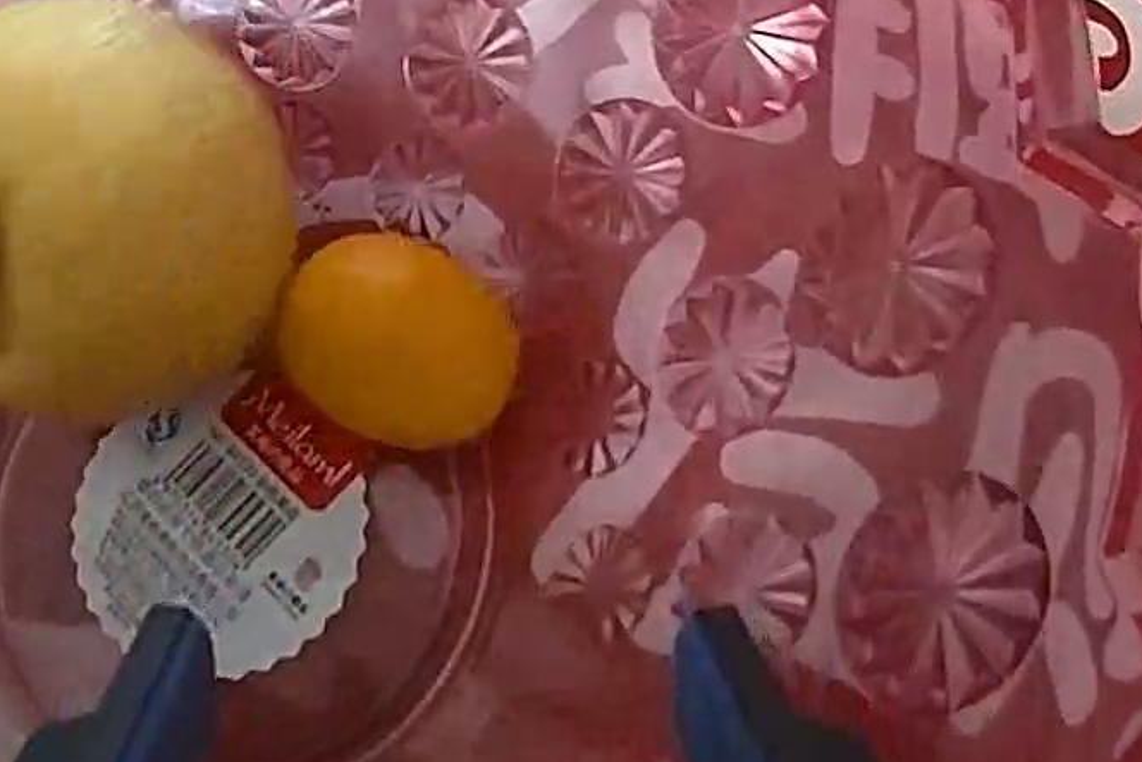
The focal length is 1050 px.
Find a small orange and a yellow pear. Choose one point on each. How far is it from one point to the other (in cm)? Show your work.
Small orange: pixel (394, 341), depth ≈ 15.1 cm
Yellow pear: pixel (69, 186), depth ≈ 13.5 cm
Offset in the image plane ≈ 4.8 cm
Depth offset = 15.1 − 13.5 = 1.6 cm
Straight-line distance = √(offset in the image plane² + depth offset²) = √(4.8² + 1.6²) = 5.1 cm
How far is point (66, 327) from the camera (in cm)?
14.2
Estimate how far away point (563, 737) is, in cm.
15.5
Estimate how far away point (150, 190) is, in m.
0.14
